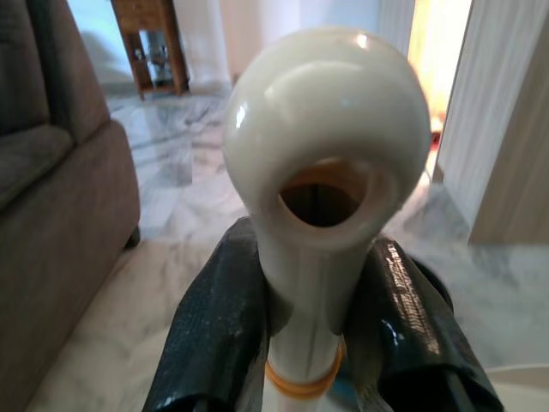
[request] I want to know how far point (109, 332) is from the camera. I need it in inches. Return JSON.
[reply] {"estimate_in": 37.1}
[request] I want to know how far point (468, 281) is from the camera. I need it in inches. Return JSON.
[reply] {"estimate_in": 39.7}
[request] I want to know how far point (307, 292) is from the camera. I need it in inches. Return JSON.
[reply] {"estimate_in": 2.6}
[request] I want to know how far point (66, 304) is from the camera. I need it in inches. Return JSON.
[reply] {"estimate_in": 32.4}
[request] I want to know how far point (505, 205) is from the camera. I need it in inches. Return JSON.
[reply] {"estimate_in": 40.5}
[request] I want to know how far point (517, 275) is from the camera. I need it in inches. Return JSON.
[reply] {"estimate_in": 39.8}
